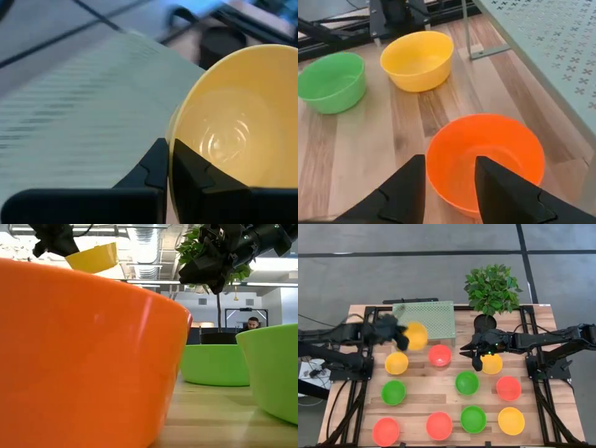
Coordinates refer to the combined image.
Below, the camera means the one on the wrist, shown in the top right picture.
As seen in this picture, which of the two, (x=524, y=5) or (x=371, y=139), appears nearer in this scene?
(x=524, y=5)

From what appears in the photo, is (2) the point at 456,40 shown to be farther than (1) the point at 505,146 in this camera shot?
Yes

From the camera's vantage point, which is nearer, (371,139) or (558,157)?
(558,157)

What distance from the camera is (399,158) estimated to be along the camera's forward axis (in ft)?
1.151

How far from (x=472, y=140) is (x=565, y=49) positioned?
14.8 cm

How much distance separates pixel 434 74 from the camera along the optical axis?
40.6 cm

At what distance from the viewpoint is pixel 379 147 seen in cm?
36.9

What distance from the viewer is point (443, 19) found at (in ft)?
1.879

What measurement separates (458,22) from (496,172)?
519 mm

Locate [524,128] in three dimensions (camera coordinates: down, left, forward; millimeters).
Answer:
(18, -81, 296)

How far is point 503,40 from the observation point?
49.8cm

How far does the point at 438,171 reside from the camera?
1.004 ft

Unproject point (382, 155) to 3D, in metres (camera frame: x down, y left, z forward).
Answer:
(0.058, 0.087, 0.358)

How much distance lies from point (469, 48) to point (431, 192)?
26.0cm

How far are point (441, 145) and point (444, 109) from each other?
97 millimetres

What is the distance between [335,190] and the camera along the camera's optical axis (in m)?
0.330

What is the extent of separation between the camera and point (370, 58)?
0.528 m

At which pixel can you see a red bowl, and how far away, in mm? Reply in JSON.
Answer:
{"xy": [455, 159], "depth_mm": 329}
